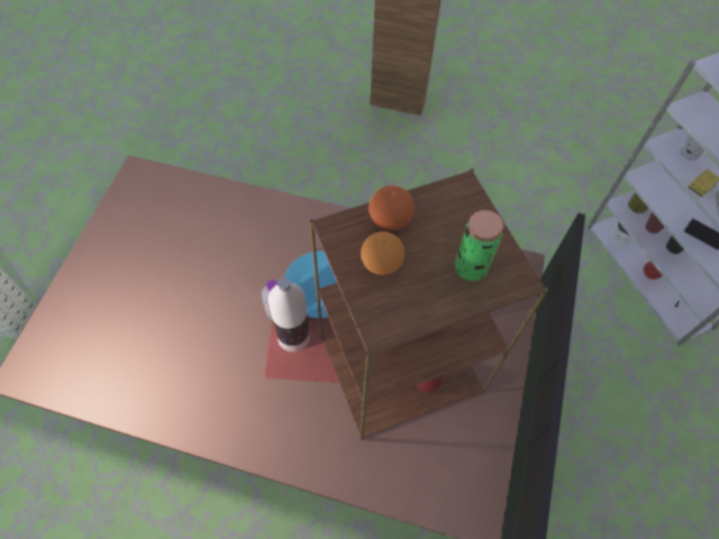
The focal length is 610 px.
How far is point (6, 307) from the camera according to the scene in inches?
88.62

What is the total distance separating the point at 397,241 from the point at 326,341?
25.45 inches

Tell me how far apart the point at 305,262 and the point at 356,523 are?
3.222ft

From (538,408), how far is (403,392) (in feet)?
1.090

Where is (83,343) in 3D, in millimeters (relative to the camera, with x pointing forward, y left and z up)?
(1636, 752, -201)

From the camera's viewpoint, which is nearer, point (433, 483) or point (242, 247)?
point (433, 483)

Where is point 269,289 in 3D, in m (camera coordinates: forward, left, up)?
(1.556, 0.232, -0.051)

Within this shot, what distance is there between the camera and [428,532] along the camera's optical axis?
210.2 cm

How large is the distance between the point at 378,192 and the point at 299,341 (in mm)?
610

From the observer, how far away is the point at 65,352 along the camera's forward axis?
5.322 feet

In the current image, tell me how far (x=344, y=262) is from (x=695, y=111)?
5.196ft

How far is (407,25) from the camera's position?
2.617m

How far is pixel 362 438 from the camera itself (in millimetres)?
1510

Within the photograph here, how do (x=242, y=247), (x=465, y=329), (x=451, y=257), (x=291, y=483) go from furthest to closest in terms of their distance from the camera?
(x=242, y=247), (x=291, y=483), (x=465, y=329), (x=451, y=257)

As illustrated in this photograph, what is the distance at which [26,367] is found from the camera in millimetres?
1598

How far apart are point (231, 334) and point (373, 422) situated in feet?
1.493

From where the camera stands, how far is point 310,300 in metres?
1.708

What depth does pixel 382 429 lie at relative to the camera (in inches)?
60.18

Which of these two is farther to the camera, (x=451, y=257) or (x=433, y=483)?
(x=433, y=483)

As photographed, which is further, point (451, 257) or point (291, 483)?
point (291, 483)

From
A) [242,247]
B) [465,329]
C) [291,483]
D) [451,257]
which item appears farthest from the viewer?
[242,247]

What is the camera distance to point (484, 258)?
1.029 metres

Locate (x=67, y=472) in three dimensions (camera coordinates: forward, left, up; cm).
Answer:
(217.2, 105.6, -73.5)
